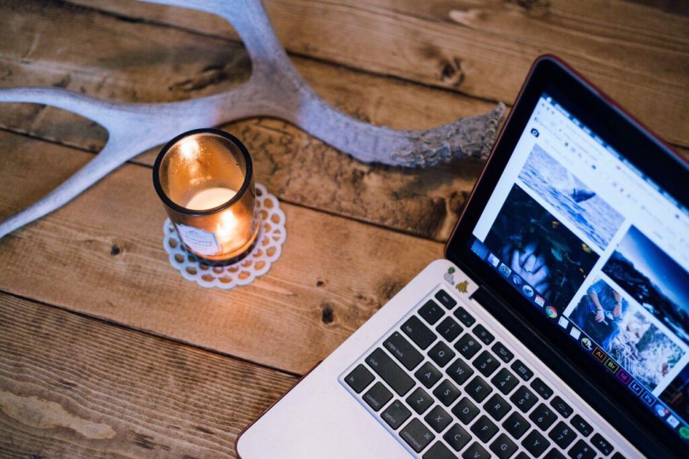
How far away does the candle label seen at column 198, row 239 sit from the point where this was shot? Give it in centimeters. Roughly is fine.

Approximately 69 centimeters.

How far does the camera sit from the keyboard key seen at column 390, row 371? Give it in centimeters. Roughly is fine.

66 centimeters, roughly.

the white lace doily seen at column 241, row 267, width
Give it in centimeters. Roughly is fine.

It measures about 9 centimeters.

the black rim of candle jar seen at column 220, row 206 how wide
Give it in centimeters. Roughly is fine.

I'd estimate 8 centimeters.

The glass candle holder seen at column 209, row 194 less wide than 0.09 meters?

Yes.

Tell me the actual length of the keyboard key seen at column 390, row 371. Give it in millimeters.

Estimated 39 millimeters.

